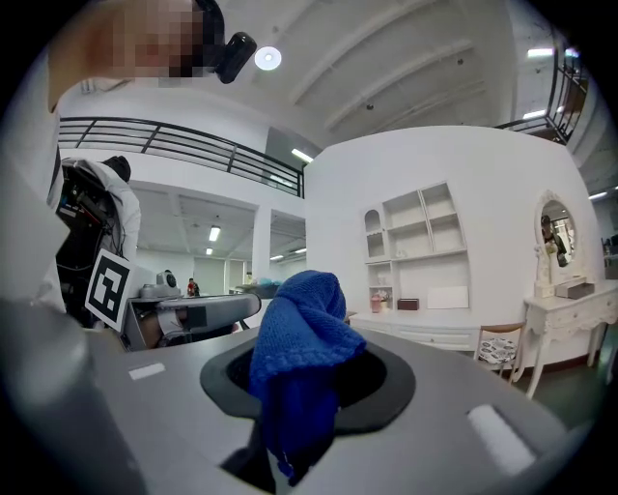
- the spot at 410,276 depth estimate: 1.36 meters
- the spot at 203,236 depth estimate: 3.97 meters
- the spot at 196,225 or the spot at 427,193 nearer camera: the spot at 427,193
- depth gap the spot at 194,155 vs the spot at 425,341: 1.19 meters
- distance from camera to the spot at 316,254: 2.57 meters
